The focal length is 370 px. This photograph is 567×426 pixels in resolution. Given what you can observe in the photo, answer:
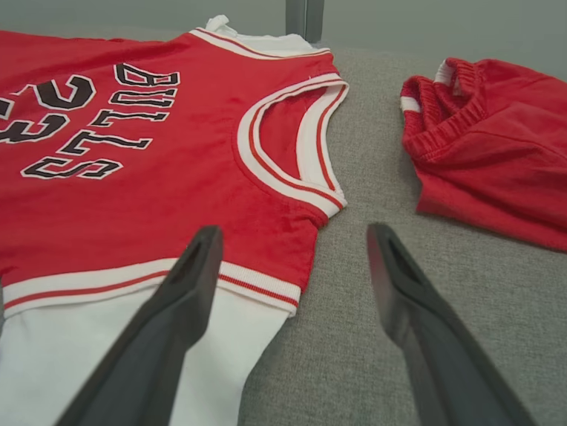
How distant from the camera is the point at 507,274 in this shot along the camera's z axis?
0.673 ft

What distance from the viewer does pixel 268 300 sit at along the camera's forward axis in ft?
0.58

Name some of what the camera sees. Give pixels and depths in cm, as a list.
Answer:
- sleeve (66, 348): 16.8 cm

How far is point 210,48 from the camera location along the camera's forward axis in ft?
1.14

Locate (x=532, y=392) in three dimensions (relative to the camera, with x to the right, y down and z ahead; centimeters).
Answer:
(11.7, 8.5, 17.1)

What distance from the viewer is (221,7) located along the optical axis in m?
0.64

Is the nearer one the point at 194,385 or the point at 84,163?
the point at 194,385

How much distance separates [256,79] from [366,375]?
24.8cm

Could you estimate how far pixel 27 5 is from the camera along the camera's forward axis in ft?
2.22

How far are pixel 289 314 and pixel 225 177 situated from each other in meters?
0.10

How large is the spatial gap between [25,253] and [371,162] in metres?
0.22

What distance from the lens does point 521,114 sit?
0.22 m

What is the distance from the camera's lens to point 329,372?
0.572 ft

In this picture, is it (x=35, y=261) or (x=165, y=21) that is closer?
(x=35, y=261)

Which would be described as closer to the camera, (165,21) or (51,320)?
(51,320)

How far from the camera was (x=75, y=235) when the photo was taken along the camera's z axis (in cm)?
20.4

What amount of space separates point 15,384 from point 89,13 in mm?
740

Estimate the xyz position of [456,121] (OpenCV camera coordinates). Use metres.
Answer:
(0.106, -0.056, 0.222)
